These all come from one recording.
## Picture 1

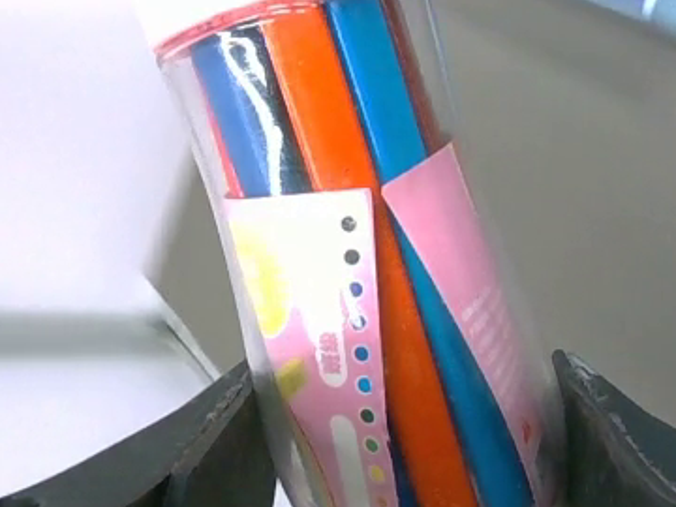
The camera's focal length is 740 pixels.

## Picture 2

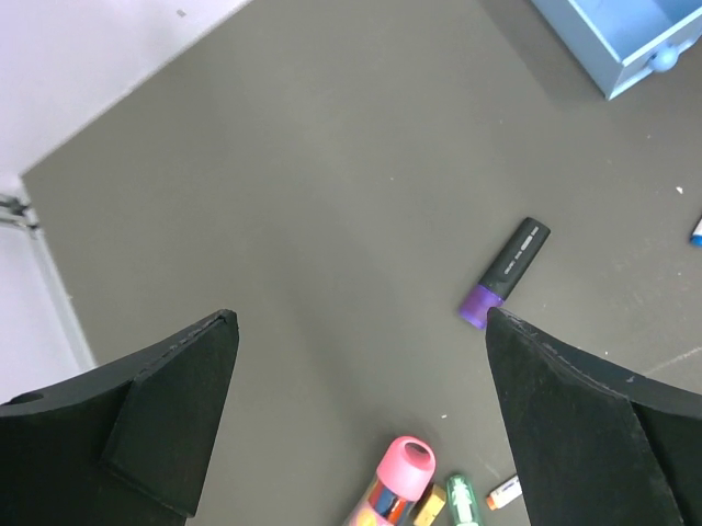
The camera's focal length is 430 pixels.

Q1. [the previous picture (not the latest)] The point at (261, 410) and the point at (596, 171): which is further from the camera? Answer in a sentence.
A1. Depth comparison of the point at (261, 410) and the point at (596, 171): the farther is the point at (596, 171).

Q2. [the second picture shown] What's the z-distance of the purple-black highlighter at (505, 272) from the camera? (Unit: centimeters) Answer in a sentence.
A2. The purple-black highlighter at (505, 272) appears at a camera distance of 36.7 cm.

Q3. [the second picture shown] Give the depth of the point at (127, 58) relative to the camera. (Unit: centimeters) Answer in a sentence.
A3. The depth of the point at (127, 58) is 45.6 cm.

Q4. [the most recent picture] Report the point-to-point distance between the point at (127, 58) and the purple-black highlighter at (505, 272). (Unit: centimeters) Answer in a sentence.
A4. The real-world distance between the point at (127, 58) and the purple-black highlighter at (505, 272) is approximately 44.7 cm.

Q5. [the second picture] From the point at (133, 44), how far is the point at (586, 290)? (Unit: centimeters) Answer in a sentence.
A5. In the real scene, the point at (133, 44) and the point at (586, 290) are separated by 50.6 cm, point to point.

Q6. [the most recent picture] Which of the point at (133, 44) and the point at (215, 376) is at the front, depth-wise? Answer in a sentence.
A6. Looking at the point at (133, 44) and the point at (215, 376), the camera sits closer to the point at (215, 376).

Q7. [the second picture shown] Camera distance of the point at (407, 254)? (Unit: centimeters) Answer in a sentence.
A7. The distance between the lens and the point at (407, 254) is 40.2 cm.

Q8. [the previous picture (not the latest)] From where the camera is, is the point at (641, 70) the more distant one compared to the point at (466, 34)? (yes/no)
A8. No.

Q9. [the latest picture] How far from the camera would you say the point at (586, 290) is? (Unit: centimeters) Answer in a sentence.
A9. The point at (586, 290) appears at a camera distance of 36.4 cm.

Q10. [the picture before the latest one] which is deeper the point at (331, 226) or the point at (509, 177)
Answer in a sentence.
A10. Of the two, the point at (331, 226) and the point at (509, 177), the farther is the point at (509, 177).

